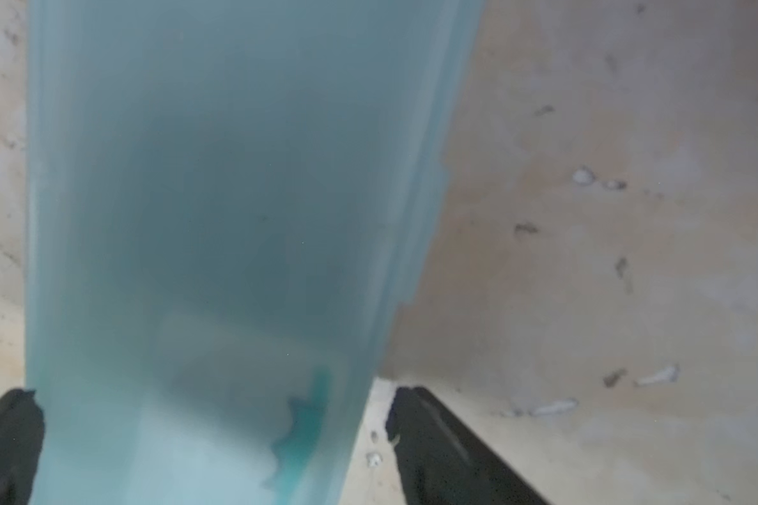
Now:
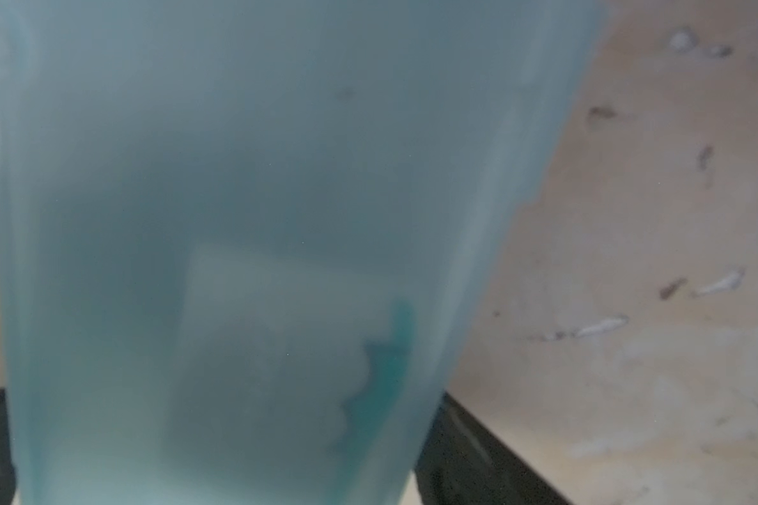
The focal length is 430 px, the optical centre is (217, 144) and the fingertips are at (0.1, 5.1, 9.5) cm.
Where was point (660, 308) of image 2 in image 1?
[607, 394]
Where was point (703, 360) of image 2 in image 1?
[657, 446]
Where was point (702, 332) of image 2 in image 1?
[648, 418]
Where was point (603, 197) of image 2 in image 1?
[538, 295]
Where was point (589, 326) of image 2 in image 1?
[544, 406]
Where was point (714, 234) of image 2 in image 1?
[644, 332]
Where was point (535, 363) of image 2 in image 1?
[500, 436]
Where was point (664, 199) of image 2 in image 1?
[592, 300]
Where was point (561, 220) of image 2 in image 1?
[505, 313]
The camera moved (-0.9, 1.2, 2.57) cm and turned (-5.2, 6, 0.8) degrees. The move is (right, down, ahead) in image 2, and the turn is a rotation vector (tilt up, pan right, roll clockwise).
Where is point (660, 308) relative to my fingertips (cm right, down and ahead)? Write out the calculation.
In image 1: (607, 394)
Lens distortion: small
With the camera's turn undone = (607, 394) rotated by (5.2, -6, -0.8) degrees = (520, 323)
Parallax in x = 520 - 660 = -140 px
Pixels from centre = 520 - 217 = 303 px
Depth = (focal length * move right - pixels from centre * move ahead) / parallax = (430 * (-0.9) - 303 * 2.57) / (-140) = (-387 - 778.71) / (-140) = -1165.71 / (-140) = 8.3 cm
Right of the camera ~ 8.6 cm
Down from the camera ~ 3.0 cm
Offset = (right, down, depth) - fingertips = (8.6, 3.0, 8.3) - (0.1, 5.1, 9.5) = (8.5, -2.1, -1.2) cm
If I closed now, would that point be between the fingertips? no
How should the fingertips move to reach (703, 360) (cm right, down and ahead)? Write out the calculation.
In image 1: (657, 446)
Lens distortion: small
With the camera's turn undone = (657, 446) rotated by (5.2, -6, -0.8) degrees = (557, 363)
Parallax in x = 557 - 703 = -146 px
Pixels from centre = 557 - 217 = 340 px
Depth = (focal length * move right - pixels from centre * move ahead) / parallax = (430 * (-0.9) - 340 * 2.57) / (-146) = (-387 - 873.8) / (-146) = -1260.8 / (-146) = 8.6 cm
Right of the camera ~ 9.8 cm
Down from the camera ~ 4.0 cm
Offset = (right, down, depth) - fingertips = (9.8, 4.0, 8.6) - (0.1, 5.1, 9.5) = (9.7, -1.1, -0.9) cm
If I closed now, would that point be between the fingertips? no
